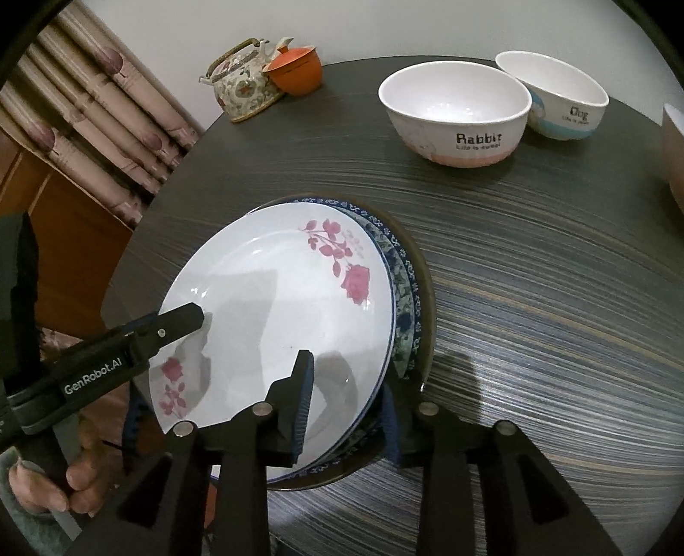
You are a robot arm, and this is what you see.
When pixel (368, 59) and pixel (293, 234) are compared by distance to the camera, the closer is pixel (293, 234).
From the viewpoint of this photo, pixel (500, 159) is 6 inches away.
The scene depth at pixel (521, 170) is 6 inches.
Of pixel (243, 495) and pixel (496, 262), the shallower in depth is pixel (243, 495).
From the viewpoint of this photo, pixel (186, 343) is 6 inches away.
The vector from pixel (496, 262) to pixel (500, 159) has a length of 3 inches.
